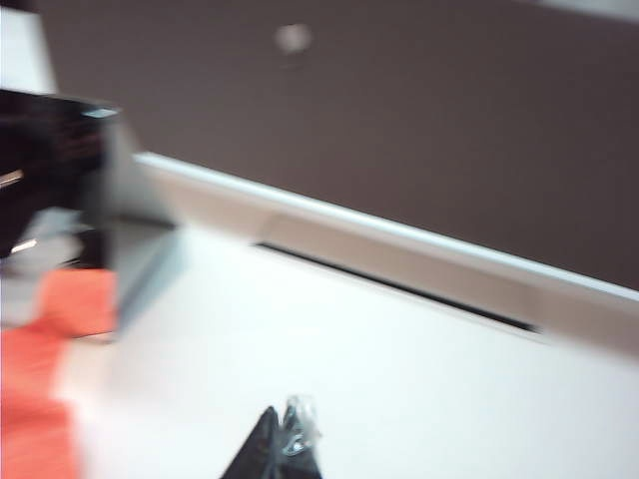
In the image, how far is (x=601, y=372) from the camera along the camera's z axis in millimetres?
511

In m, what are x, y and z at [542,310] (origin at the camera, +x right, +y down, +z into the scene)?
(0.282, 0.094, 0.592)

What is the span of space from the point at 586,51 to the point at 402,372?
40.2 centimetres

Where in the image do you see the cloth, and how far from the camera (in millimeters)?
(40, 399), 349 millimeters

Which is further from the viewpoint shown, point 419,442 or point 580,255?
point 580,255

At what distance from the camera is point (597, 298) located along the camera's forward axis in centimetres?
63.0

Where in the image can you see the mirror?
[60, 170]

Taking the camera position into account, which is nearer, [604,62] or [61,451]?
[61,451]

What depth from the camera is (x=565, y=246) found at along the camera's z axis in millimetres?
620

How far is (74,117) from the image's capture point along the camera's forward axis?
416 mm

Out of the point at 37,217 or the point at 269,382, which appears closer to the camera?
the point at 269,382

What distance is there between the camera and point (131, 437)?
1.232 ft

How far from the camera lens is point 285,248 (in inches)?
24.72

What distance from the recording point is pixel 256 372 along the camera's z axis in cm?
44.6

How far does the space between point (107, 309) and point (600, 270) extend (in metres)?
0.62

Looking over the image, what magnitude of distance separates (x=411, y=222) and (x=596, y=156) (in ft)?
0.80

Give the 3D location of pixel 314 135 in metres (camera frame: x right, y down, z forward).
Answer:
(-0.016, -0.146, 0.643)

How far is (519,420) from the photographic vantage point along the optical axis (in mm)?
441

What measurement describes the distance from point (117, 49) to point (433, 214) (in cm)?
51.7
